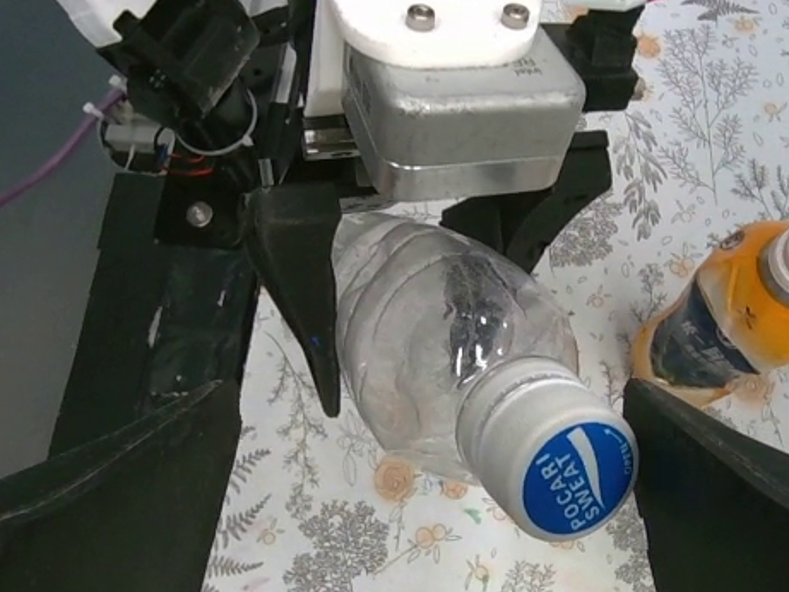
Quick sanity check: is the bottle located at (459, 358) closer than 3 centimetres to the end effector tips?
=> Yes.
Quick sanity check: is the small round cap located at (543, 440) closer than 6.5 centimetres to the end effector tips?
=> Yes.
